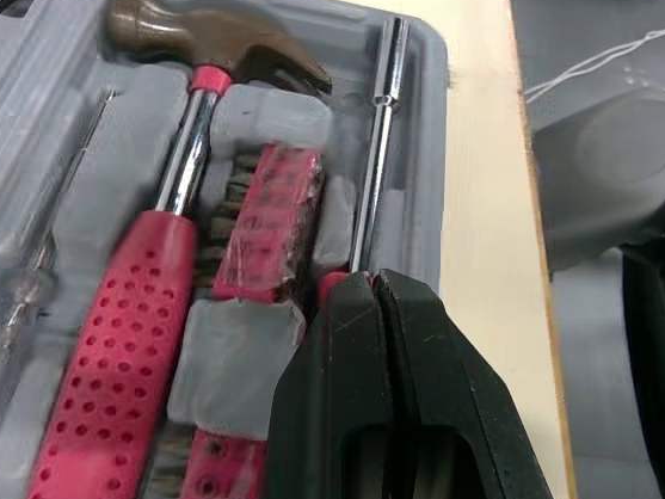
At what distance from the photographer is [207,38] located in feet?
0.491

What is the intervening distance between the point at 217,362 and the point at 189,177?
5.3 cm

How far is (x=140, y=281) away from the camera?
0.369 feet

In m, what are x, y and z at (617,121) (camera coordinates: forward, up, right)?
(0.271, 0.074, 0.165)

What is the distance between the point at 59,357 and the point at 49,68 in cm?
8.6

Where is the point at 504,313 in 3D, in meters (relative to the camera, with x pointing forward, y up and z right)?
(0.141, -0.019, 0.051)

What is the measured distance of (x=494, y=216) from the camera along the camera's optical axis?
0.510 feet

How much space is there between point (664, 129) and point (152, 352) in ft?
0.922

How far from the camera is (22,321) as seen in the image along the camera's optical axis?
114mm

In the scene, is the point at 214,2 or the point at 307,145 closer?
the point at 307,145

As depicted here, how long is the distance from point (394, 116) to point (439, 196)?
0.126 feet

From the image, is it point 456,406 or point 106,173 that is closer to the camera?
point 456,406

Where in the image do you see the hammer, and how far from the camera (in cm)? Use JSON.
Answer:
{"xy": [182, 201], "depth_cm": 12.7}

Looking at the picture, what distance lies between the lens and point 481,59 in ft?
0.620

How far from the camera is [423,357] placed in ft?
0.216

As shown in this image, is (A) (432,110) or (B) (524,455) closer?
(B) (524,455)

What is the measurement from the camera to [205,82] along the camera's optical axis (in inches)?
5.67

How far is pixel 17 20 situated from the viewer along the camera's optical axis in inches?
5.66

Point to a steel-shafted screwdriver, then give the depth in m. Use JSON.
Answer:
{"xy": [371, 166], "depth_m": 0.140}
